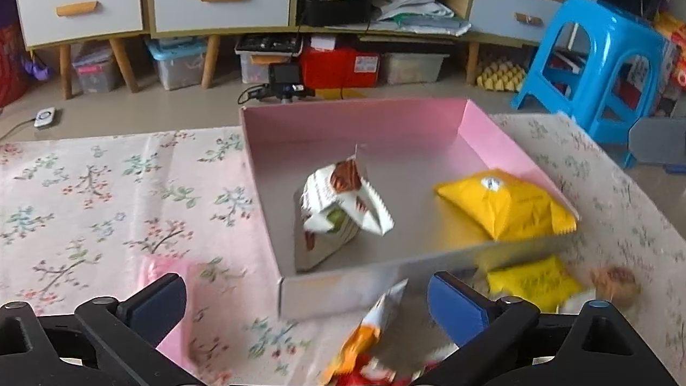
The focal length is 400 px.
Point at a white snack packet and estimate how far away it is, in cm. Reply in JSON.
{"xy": [340, 207], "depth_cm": 26.8}
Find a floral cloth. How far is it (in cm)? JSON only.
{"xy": [92, 197], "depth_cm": 32.2}
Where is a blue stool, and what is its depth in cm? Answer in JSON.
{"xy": [593, 62], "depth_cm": 86.2}
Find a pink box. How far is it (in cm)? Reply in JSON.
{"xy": [496, 137], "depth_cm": 37.5}
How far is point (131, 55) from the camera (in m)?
1.054
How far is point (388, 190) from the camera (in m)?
0.353
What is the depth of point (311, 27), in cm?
104.1
